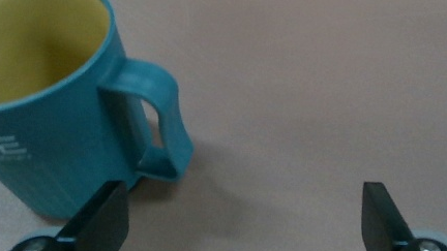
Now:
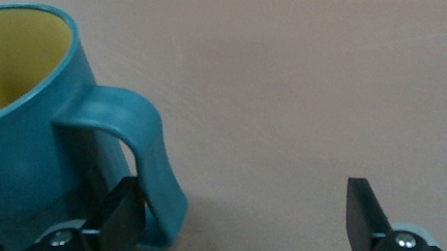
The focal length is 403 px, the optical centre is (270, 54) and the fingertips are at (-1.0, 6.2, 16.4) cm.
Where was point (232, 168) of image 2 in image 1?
[229, 119]
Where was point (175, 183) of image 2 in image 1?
[184, 131]
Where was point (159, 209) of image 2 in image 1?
[173, 152]
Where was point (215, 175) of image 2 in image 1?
[215, 124]
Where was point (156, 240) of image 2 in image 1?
[168, 174]
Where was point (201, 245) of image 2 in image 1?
[202, 179]
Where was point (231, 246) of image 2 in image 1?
[226, 181]
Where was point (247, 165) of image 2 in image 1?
[242, 118]
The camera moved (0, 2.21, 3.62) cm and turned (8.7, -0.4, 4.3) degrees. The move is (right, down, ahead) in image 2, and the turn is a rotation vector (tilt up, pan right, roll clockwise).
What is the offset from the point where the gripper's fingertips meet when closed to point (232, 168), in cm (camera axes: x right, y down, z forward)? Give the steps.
Match in image 1: (229, 119)
Lens distortion: small
Without the rotation = (229, 119) rotated by (-8.7, 0.4, -4.3) degrees = (238, 187)
Parallax in y = 187 − 168 = 19 px
Pixels from centre = 187 − 54 = 133 px
Depth = (focal length × move down − pixels from centre × move ahead) ÷ parallax = (403 × 2.21 − 133 × 3.62) ÷ 19 = (890.63 − 481.46) ÷ 19 = 409.17 ÷ 19 = 21.5 cm
Right of the camera = (x − centre x) × depth ÷ focal length = (232 − 270) × 21.5 ÷ 403 = -2.0 cm
Down from the camera = (y − centre y) × depth ÷ focal length = (168 − 54) × 21.5 ÷ 403 = 6.1 cm
From the fingertips = (right, down, depth) − fingertips = (-2.0, 6.1, 21.5) − (-1.0, 6.2, 16.4) = (-1.0, -0.1, 5.1) cm
Would closing now pinch that exact spot? no
